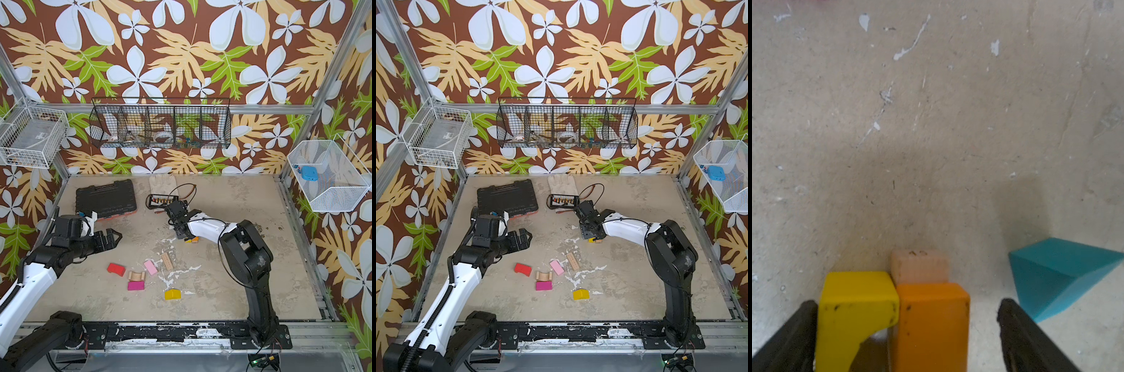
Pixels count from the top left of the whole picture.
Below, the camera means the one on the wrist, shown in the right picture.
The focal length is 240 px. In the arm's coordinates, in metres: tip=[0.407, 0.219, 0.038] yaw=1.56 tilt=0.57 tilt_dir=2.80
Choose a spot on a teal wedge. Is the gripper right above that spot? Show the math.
Teal wedge: at (1056, 276)
Where the gripper would land: (904, 315)
Offset right in the image: about 0.064 m
Offset up in the image: about 0.012 m
Image right, in the arm's axes = (cos(yaw), sin(yaw)) = (cos(1.56), sin(1.56)) = (0.011, 1.000)
Image up, in the arm's axes = (-sin(yaw), cos(yaw)) = (-1.000, 0.011)
Move = offset right * image right + offset up * image up = 0.064 * (0.011, 1.000) + 0.012 * (-1.000, 0.011) = (-0.011, 0.064) m
New position = tip + move = (0.407, 0.219) + (-0.011, 0.064) = (0.396, 0.283) m
Distance to move = sqrt((-0.011)^2 + 0.064^2) = 0.065 m
Lined up (within 0.02 m)? 0.065 >= 0.02, so no
